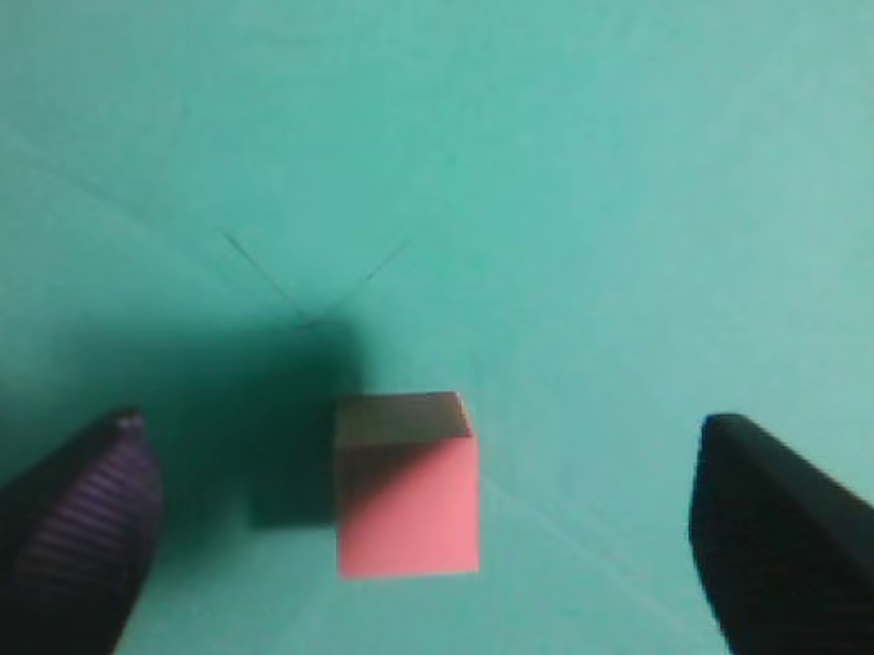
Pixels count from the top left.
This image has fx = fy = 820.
[INFO] estimated width of the single cube: 3 centimetres
